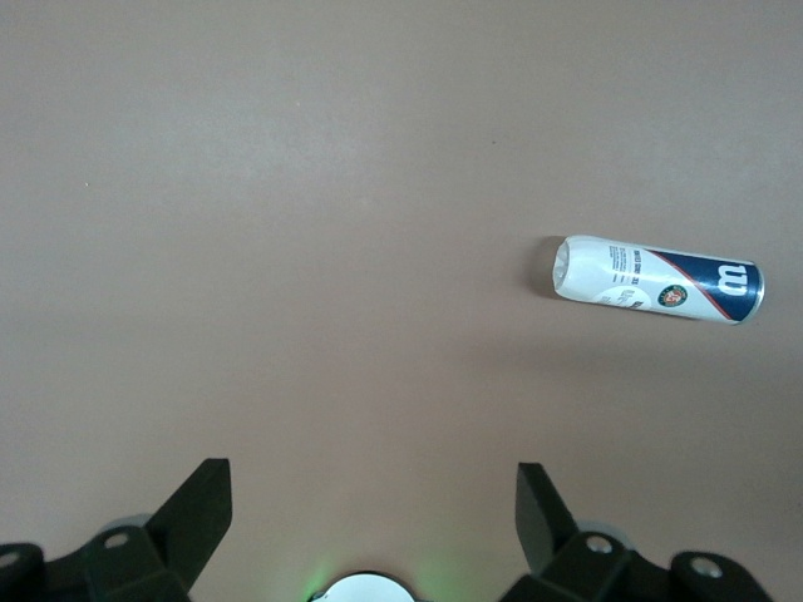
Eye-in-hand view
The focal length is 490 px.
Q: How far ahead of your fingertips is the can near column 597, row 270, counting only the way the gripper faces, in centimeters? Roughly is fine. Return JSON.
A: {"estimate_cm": 37}
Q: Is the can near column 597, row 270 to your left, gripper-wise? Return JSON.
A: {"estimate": false}
